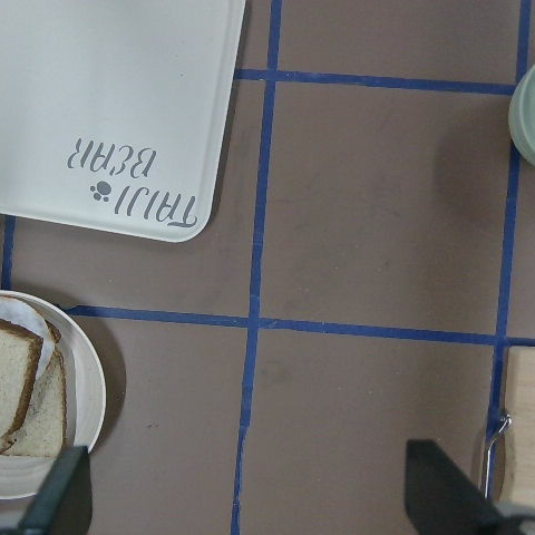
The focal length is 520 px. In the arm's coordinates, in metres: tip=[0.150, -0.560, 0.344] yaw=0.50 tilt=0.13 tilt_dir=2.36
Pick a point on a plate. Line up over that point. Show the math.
Plate: pixel (1, 478)
Spot straight below the gripper: (233, 337)
Gap right in the picture: about -0.230 m
Gap up in the picture: about -0.136 m
Picture right, in the arm's axes = (cos(yaw), sin(yaw)) = (cos(0.50), sin(0.50)) = (0.878, 0.479)
Picture up, in the arm's axes = (-sin(yaw), cos(yaw)) = (-0.479, 0.878)
Move = gap right * picture right + gap up * picture up = -0.230 * (0.878, 0.479) + (-0.136) * (-0.479, 0.878) = (-0.137, -0.230) m
New position = tip + move = (0.150, -0.560) + (-0.137, -0.230) = (0.013, -0.790) m
Distance to move = sqrt((-0.137)^2 + (-0.230)^2) = 0.268 m
Lined up before the move (within 0.02 m)? 0.268 >= 0.02, so no
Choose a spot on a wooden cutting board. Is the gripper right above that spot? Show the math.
Wooden cutting board: pixel (532, 398)
Spot straight below the gripper: (233, 337)
Gap right in the picture: about 0.279 m
Gap up in the picture: about -0.059 m
Picture right, in the arm's axes = (cos(yaw), sin(yaw)) = (cos(0.50), sin(0.50)) = (0.878, 0.479)
Picture up, in the arm's axes = (-sin(yaw), cos(yaw)) = (-0.479, 0.878)
Move = gap right * picture right + gap up * picture up = 0.279 * (0.878, 0.479) + (-0.059) * (-0.479, 0.878) = (0.273, 0.082) m
New position = tip + move = (0.150, -0.560) + (0.273, 0.082) = (0.423, -0.478) m
Distance to move = sqrt(0.273^2 + 0.082^2) = 0.285 m
Lined up (within 0.02 m)? 0.285 >= 0.02, so no
